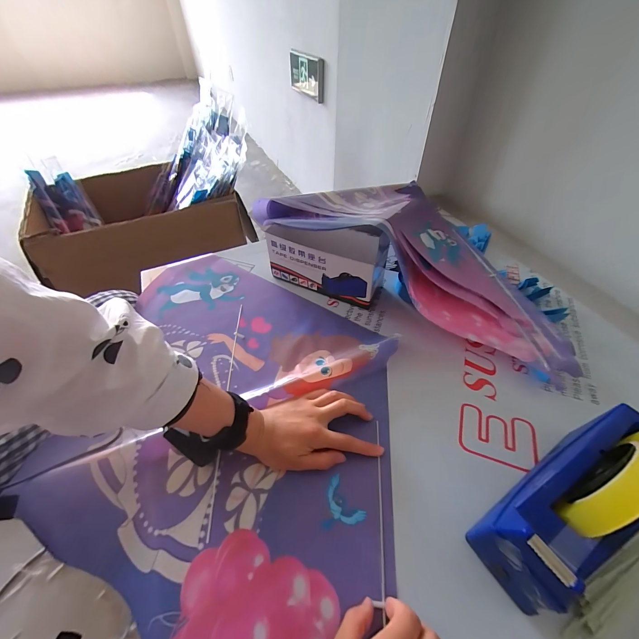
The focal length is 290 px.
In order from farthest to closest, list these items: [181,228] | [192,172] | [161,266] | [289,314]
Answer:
[192,172] → [181,228] → [161,266] → [289,314]

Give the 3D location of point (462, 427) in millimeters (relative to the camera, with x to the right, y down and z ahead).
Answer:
(191, 144, 392)

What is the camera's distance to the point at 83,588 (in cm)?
63.5

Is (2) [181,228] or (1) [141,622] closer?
(1) [141,622]

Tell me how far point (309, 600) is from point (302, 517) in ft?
0.221

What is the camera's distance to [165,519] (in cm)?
32.5

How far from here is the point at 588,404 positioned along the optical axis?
0.416m

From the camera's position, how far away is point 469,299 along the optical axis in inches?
19.15

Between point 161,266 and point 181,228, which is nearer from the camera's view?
point 161,266

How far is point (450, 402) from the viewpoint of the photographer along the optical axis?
416 mm

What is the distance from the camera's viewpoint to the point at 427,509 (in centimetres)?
32.9

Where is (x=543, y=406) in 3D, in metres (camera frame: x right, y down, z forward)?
(0.315, 0.122, 0.414)

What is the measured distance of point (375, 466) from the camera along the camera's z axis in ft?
1.172

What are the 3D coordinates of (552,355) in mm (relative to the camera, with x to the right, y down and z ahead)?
(343, 54, 434)

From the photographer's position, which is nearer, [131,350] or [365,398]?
[131,350]

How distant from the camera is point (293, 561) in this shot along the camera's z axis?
300 mm

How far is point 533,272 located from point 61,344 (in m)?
0.729

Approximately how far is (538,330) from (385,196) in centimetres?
37.4

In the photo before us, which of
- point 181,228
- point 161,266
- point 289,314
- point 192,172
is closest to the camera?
point 289,314

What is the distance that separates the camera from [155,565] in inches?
11.82

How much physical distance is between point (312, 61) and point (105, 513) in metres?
1.613

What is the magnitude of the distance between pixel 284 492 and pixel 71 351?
26.2cm

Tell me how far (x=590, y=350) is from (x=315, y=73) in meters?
1.483
